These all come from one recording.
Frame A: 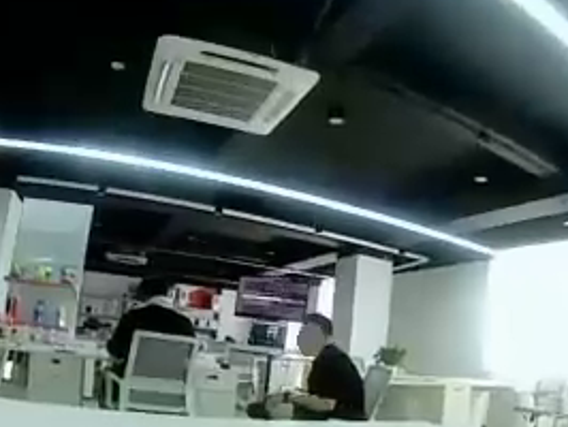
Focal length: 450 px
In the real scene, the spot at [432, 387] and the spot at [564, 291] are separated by 1.96m, point to point.
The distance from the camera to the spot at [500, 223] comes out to 4.70m.
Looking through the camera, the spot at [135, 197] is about 5.27m away.
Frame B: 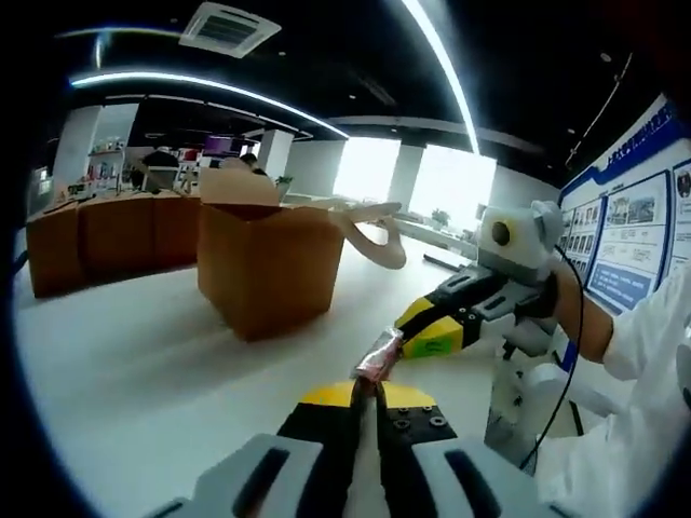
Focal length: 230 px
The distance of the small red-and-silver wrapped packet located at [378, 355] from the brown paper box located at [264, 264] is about 0.09m.
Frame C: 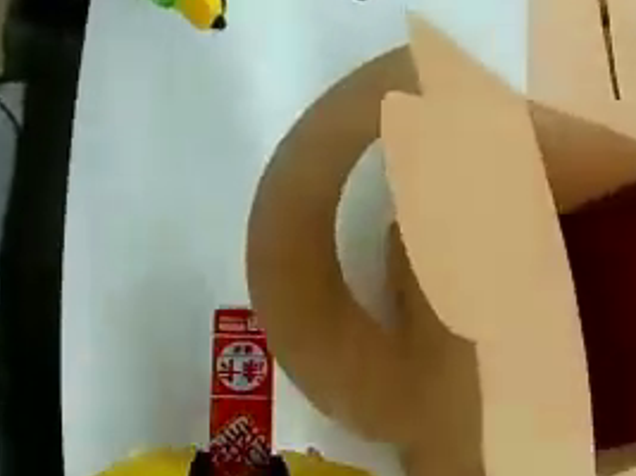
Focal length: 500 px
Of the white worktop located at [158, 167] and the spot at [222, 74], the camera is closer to the white worktop located at [158, 167].
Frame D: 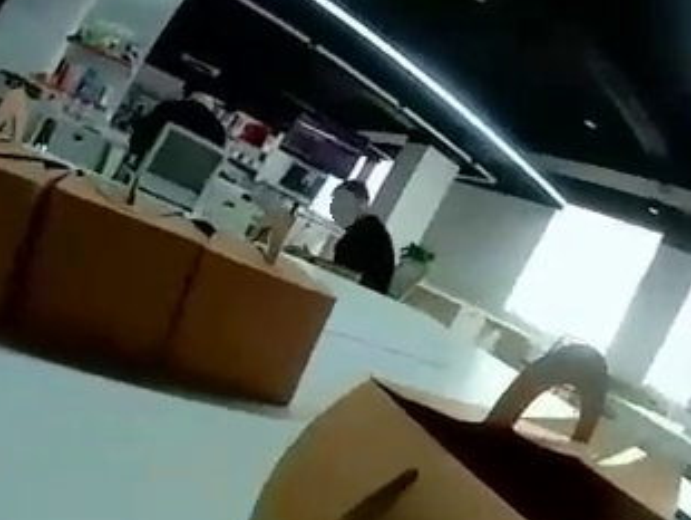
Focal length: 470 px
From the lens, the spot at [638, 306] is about 3.99m away.
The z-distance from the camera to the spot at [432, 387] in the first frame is 4.23m.
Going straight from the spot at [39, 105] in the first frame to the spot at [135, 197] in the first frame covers 2.05m.
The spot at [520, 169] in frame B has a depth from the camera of 3.14m.
